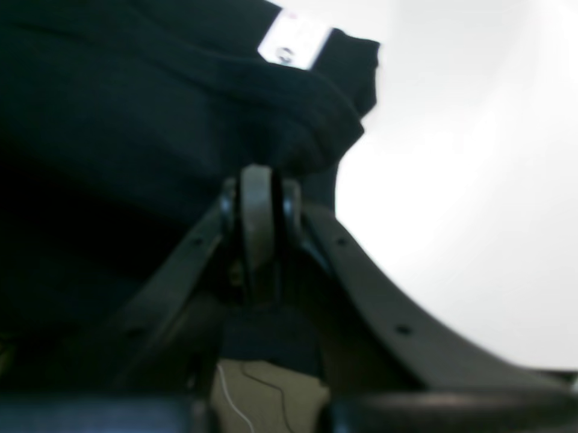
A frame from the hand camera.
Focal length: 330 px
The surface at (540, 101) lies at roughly 0.312 metres from the camera.
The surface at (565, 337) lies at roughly 0.296 metres from the camera.
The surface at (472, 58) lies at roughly 0.289 metres from the camera.
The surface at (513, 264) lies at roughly 0.284 metres from the camera.
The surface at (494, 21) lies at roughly 0.301 metres from the camera.
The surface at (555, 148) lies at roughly 0.313 metres from the camera.
